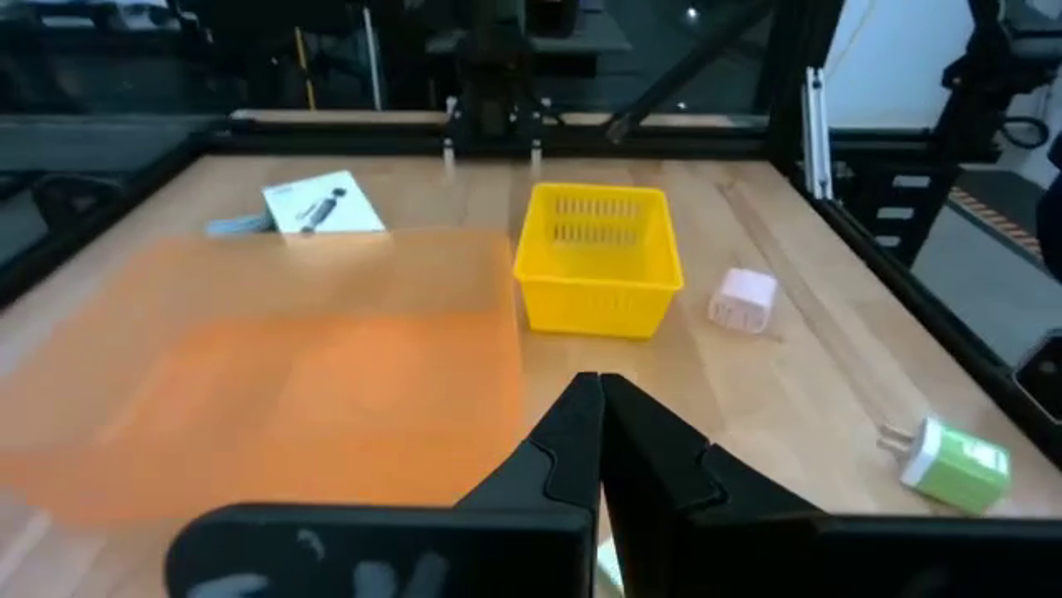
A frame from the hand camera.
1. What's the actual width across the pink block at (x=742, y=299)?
Just about 1.6 in.
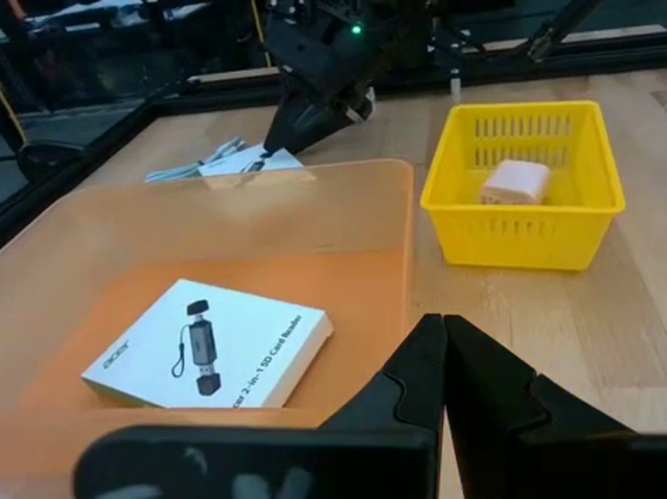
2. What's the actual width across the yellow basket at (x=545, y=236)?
Just about 4.4 in.
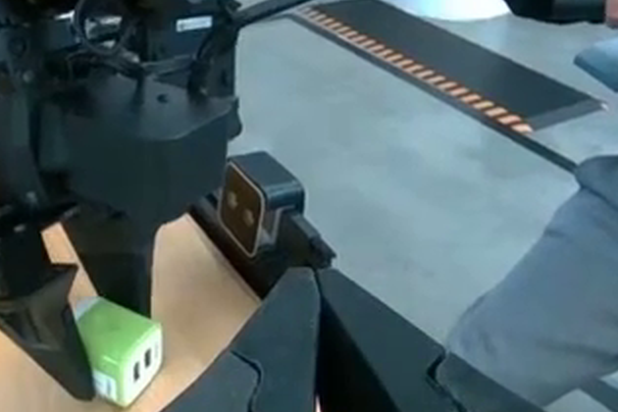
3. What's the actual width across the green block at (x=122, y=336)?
Just about 1.3 in.
